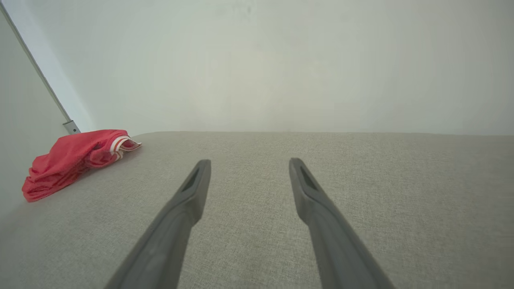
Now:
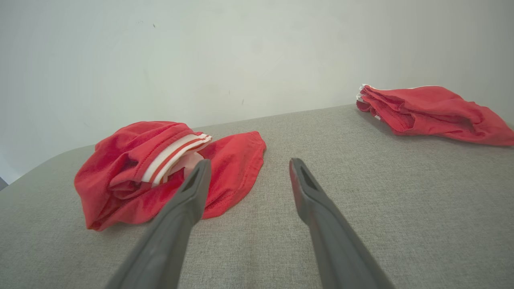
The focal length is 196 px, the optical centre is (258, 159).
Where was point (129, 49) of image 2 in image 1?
[219, 35]
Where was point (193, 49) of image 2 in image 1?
[290, 38]
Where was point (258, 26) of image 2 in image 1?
[383, 12]
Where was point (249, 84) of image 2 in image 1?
[350, 86]
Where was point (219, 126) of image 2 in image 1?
[311, 137]
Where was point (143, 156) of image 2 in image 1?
moved
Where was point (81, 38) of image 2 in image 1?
[173, 20]
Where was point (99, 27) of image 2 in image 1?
[192, 10]
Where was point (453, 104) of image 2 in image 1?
out of view
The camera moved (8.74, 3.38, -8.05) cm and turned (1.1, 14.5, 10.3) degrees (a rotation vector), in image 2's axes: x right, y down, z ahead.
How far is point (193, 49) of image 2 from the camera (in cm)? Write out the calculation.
In image 1: (290, 38)
Lens distortion: small
With the camera's turn undone = (290, 38) rotated by (-1.1, -14.5, -10.3) degrees = (219, 43)
Parallax in x = 219 - 193 = 26 px
Pixels from centre = 219 - 258 = -39 px
Depth = (focal length * move right - pixels from centre * move ahead) / parallax = (196 * 8.74 - (-39) * (-8.05)) / 26 = (1713.04 - 313.95) / 26 = 1399.09 / 26 = 53.8 cm
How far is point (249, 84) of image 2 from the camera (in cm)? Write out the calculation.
In image 1: (350, 86)
Lens distortion: small
With the camera's turn undone = (350, 86) rotated by (-1.1, -14.5, -10.3) degrees = (282, 85)
Parallax in x = 282 - 249 = 33 px
Pixels from centre = 282 - 258 = 24 px
Depth = (focal length * move right - pixels from centre * move ahead) / parallax = (196 * 8.74 - 24 * (-8.05)) / 33 = (1713.04 - (-193.2)) / 33 = 1906.24 / 33 = 57.8 cm
